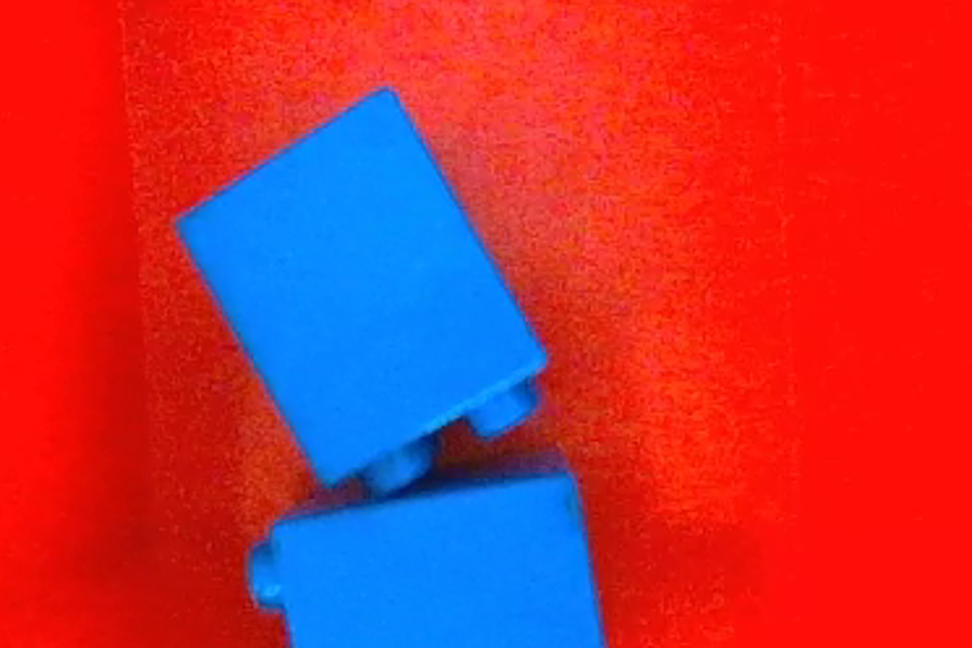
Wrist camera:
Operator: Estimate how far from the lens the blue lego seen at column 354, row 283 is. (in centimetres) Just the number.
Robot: 12.7
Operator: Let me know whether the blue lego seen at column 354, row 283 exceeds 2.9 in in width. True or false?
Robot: False
